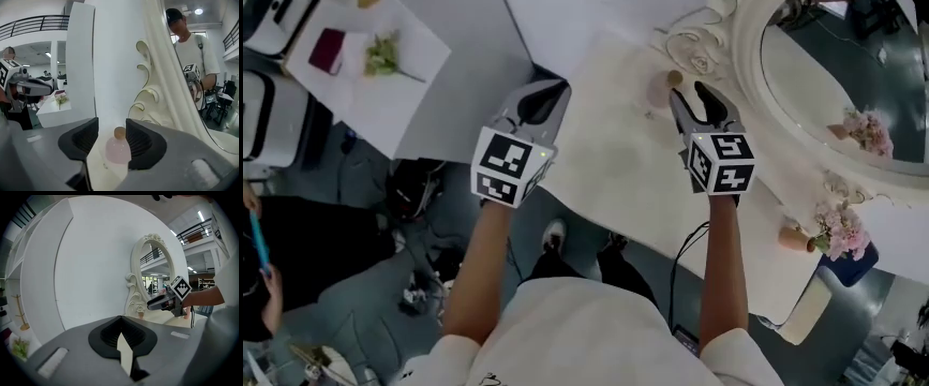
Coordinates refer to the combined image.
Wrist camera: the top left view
Point (x=68, y=82) sits four hundred eighty-one millimetres from the camera.
The additional distance from the camera to point (x=123, y=46), beyond point (x=161, y=32), is one hundred forty-five millimetres.
Seen from the camera, point (x=128, y=60) lies at a depth of two hundred forty-three millimetres.
Point (x=95, y=96) is at a depth of six hundred seventy-seven millimetres.
As for point (x=158, y=102) and point (x=171, y=104), the farther away is point (x=158, y=102).
